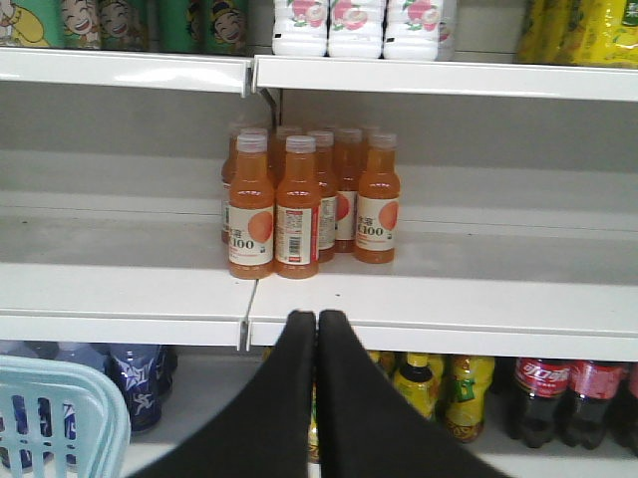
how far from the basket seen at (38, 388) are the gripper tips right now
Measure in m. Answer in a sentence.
The fingertips are 0.295 m from the basket seen at (38, 388).
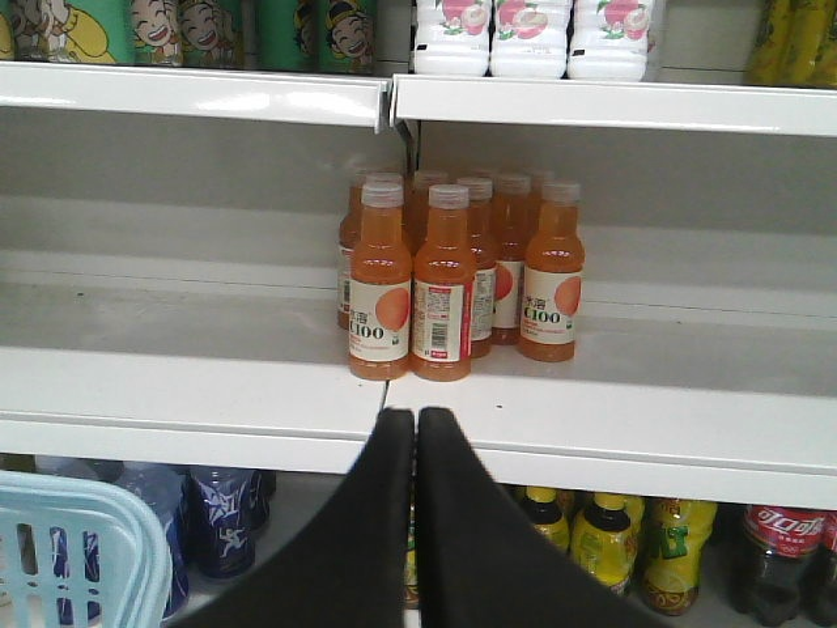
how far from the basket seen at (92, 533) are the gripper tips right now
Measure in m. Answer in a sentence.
The fingertips are 0.290 m from the basket seen at (92, 533).
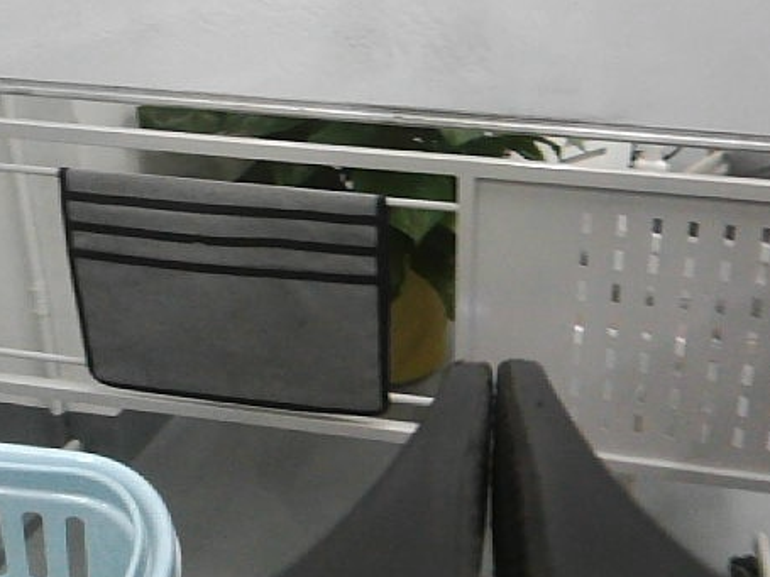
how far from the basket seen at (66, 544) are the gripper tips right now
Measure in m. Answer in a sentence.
The fingertips are 0.319 m from the basket seen at (66, 544).
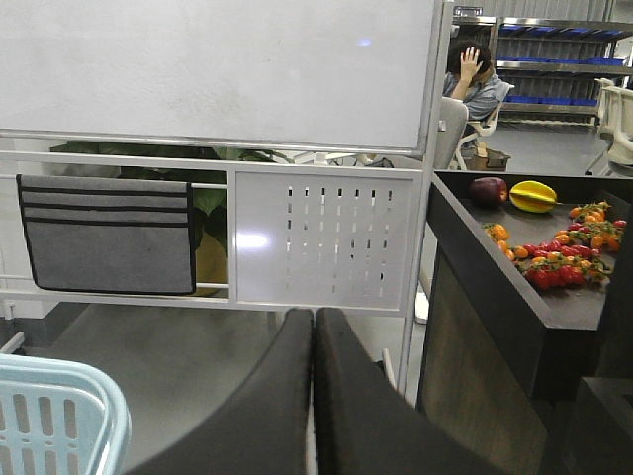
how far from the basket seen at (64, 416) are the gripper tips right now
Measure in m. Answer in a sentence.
The fingertips are 0.298 m from the basket seen at (64, 416).
